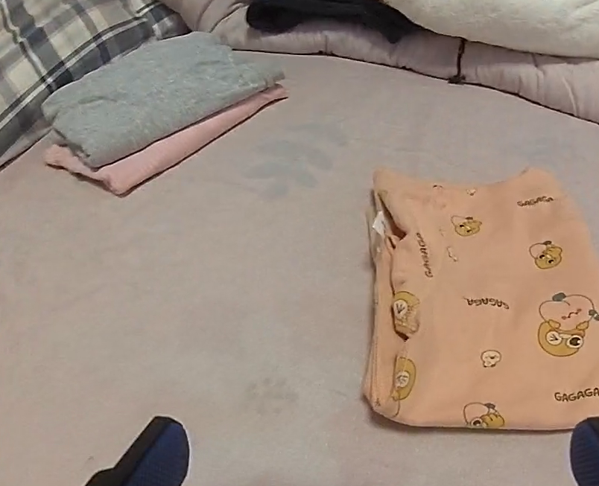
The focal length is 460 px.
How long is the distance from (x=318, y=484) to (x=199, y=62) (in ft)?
1.462

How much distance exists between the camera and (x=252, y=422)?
24.6 centimetres

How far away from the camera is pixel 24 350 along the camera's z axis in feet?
0.957

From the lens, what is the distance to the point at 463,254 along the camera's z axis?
0.322m

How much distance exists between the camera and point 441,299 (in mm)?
289

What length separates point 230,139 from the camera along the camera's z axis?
48.0cm

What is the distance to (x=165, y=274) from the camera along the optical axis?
1.114 feet

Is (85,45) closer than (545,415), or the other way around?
(545,415)

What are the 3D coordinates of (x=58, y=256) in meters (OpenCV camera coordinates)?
(-0.211, 0.005, 0.364)

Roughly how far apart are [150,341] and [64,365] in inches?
2.64

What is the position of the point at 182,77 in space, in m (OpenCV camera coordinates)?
(-0.130, -0.180, 0.469)

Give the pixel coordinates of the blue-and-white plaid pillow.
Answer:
[12, 29]

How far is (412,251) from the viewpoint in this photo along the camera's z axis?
12.41 inches

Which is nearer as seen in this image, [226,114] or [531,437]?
[531,437]

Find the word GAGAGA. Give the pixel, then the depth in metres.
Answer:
(497, 304), 0.280 metres

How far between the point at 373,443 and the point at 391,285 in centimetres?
10.4

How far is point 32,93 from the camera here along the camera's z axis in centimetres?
49.4

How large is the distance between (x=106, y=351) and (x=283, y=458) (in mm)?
144

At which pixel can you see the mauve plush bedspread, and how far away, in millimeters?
(86, 327), 306 millimeters

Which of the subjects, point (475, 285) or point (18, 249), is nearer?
point (475, 285)
